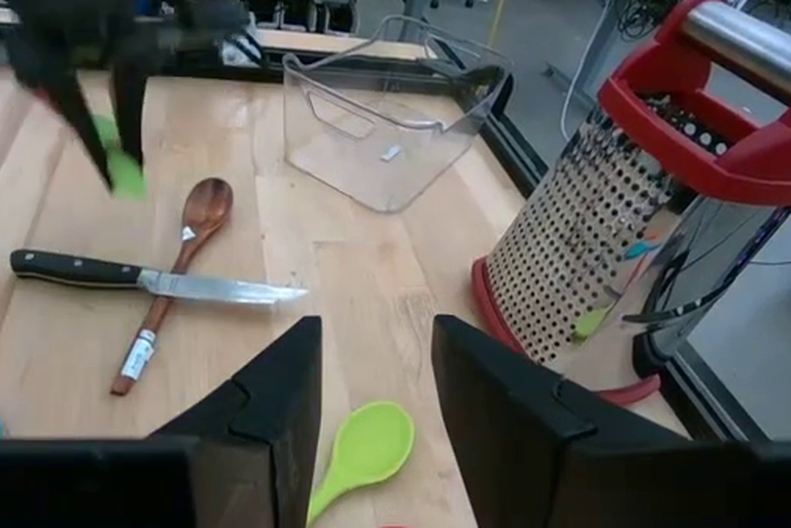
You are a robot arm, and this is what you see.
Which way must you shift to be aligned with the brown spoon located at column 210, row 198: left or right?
left
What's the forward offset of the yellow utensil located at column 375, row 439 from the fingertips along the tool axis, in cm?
16.4 cm
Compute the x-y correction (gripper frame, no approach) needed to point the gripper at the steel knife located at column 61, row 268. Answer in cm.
20.7 cm left, 8.9 cm down
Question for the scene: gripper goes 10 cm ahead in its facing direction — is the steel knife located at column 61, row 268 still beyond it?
yes
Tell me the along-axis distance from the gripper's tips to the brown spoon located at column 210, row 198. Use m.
0.352 m
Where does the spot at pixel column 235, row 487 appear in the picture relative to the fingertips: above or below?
below
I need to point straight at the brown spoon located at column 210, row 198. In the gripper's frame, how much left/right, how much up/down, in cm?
11.6 cm left, 6.3 cm down
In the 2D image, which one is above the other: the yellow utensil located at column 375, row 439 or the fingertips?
the fingertips
